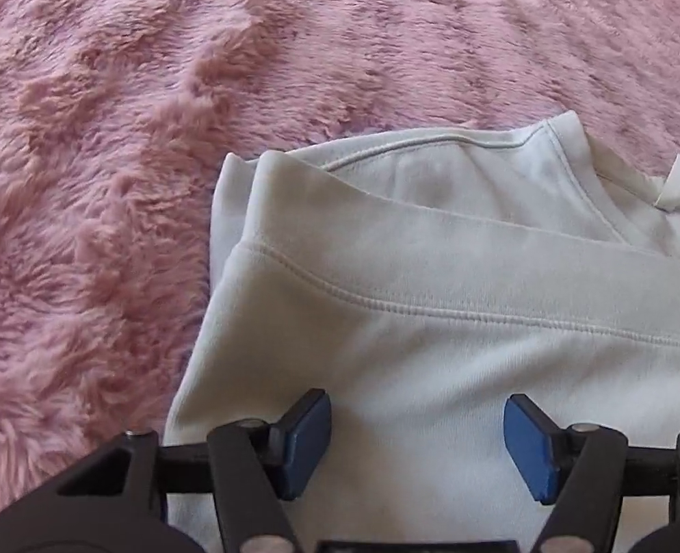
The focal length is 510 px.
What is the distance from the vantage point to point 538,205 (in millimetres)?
221

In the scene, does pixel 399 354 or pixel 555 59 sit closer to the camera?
pixel 399 354

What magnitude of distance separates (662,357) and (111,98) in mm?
264

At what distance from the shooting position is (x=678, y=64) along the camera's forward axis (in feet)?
1.71

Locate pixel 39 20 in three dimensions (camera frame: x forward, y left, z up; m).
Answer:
(0.231, 0.181, 0.146)

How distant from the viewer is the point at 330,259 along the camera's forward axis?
16.4cm

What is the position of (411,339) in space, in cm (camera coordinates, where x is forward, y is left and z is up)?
(15.9, -2.2, -2.0)

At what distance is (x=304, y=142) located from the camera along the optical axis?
21.5cm

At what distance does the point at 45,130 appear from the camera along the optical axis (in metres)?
0.18

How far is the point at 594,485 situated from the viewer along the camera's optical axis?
0.07 m

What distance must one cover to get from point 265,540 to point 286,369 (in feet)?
0.27

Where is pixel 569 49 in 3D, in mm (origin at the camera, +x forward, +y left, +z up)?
(384, -196, 203)

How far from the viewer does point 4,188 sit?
6.28 inches

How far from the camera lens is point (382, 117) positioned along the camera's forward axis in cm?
24.0

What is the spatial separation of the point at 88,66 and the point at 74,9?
0.07 m

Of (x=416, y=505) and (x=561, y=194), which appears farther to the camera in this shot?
(x=561, y=194)

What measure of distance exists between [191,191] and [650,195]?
0.25 meters

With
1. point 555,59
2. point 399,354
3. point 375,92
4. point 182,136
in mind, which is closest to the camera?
point 399,354

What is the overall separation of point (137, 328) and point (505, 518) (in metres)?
0.12

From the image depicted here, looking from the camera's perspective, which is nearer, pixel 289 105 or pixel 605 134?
pixel 289 105

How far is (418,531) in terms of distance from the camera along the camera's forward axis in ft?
0.42

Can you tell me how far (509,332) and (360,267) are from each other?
0.06m

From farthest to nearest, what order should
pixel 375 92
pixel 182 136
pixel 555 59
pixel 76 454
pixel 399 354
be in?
pixel 555 59, pixel 375 92, pixel 182 136, pixel 399 354, pixel 76 454
